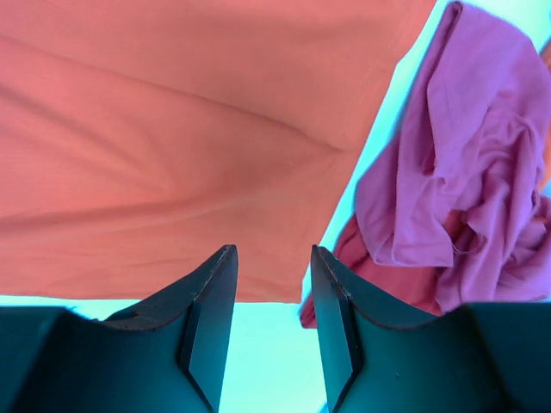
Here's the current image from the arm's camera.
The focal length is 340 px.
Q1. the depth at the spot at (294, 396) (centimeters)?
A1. 42.7 centimeters

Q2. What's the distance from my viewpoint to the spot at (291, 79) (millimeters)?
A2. 230 millimeters

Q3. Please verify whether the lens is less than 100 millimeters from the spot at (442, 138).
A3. no

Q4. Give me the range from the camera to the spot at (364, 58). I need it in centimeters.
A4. 24.2 centimeters

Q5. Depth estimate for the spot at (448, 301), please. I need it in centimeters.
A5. 32.5 centimeters

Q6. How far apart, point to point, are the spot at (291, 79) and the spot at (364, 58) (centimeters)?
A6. 5.8 centimeters

